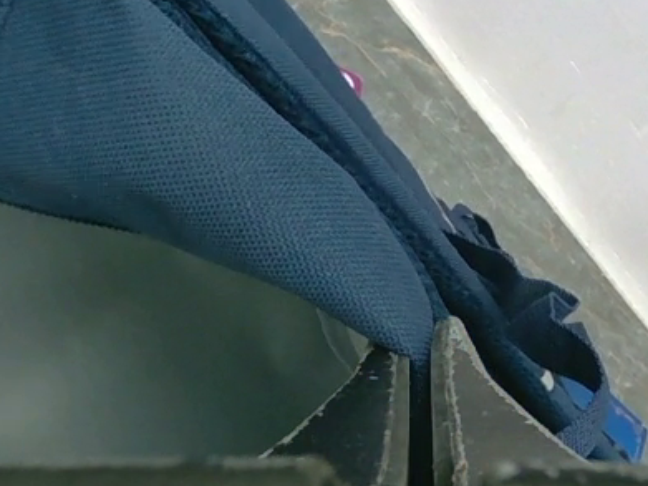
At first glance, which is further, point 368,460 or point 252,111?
point 252,111

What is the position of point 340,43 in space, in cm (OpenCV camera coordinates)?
(1.8, -19.0, 69.2)

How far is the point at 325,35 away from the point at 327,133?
571mm

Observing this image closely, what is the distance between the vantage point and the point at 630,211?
2.264 feet

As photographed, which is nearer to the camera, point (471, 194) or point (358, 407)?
point (358, 407)

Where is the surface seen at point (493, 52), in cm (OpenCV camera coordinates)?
(17.8, -20.1, 73.8)

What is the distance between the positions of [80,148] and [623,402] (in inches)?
23.75

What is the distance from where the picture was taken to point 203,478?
0.035m

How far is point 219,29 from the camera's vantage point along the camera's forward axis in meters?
0.144

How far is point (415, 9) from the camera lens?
2.535 ft

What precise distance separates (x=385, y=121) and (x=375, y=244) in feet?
1.802

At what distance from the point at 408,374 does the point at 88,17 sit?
8.0 cm

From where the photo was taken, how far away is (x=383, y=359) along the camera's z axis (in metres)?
0.114

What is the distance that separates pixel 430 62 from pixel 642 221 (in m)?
0.275

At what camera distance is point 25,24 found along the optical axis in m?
0.130

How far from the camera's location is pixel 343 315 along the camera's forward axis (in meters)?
0.123

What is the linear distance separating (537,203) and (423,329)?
621mm

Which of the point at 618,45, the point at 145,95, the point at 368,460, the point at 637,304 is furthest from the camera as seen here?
the point at 637,304

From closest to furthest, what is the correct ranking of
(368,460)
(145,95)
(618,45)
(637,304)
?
(368,460) → (145,95) → (618,45) → (637,304)

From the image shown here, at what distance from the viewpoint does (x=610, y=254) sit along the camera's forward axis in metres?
0.713

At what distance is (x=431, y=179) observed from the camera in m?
0.650

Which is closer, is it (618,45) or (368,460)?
(368,460)

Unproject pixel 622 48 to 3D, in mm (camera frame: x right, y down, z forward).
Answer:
(280, -183, 641)
